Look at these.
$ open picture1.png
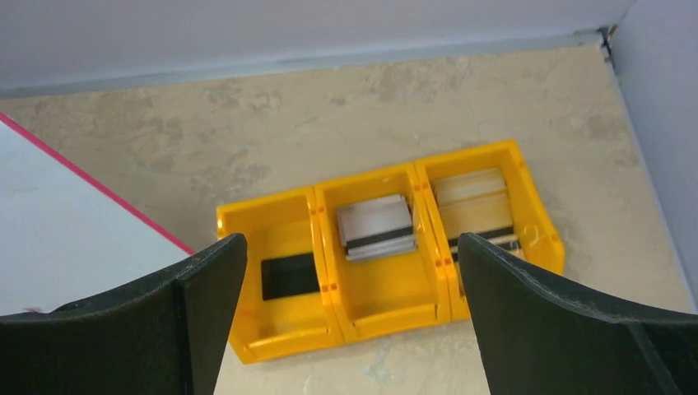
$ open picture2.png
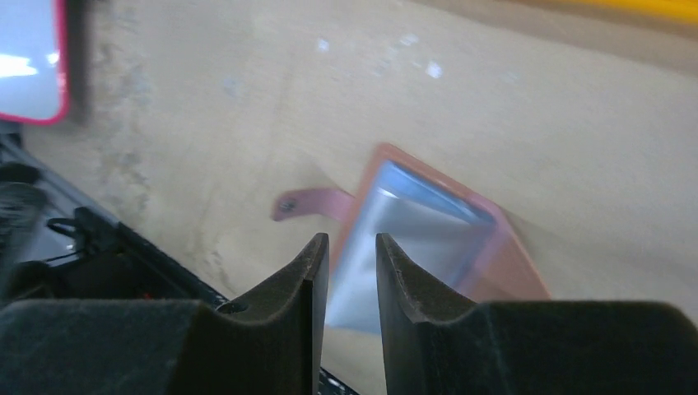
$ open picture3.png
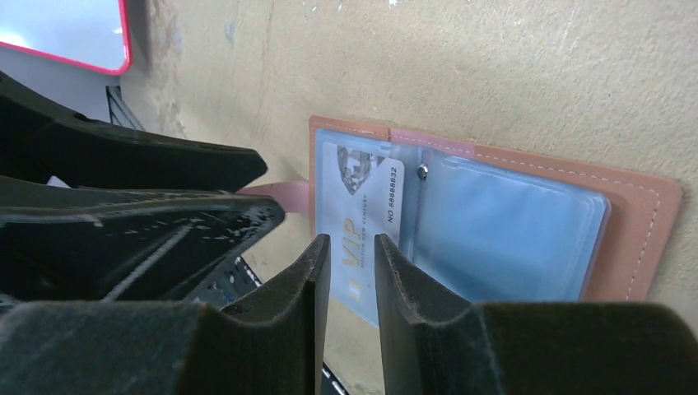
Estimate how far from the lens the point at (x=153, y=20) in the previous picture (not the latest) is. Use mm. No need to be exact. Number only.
280
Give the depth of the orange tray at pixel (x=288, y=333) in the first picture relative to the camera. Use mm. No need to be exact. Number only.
400
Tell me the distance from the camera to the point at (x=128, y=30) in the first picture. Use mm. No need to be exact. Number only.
558
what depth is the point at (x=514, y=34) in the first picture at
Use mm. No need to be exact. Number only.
559
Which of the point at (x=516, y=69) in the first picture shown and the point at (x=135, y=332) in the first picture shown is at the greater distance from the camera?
point at (x=516, y=69) in the first picture shown
